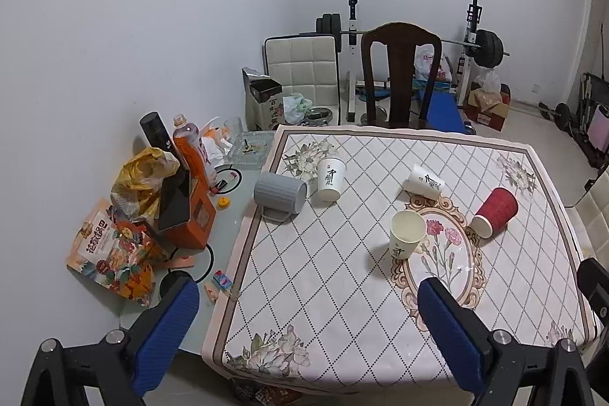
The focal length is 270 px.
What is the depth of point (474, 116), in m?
2.03
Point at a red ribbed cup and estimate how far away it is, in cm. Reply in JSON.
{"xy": [495, 212], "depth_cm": 51.2}
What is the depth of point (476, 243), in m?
0.54
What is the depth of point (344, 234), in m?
0.60
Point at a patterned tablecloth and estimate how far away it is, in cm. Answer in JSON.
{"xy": [327, 298], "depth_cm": 50.8}
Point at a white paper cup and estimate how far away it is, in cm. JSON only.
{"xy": [426, 180], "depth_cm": 60.4}
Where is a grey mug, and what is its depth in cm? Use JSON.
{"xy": [280, 193], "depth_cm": 60.4}
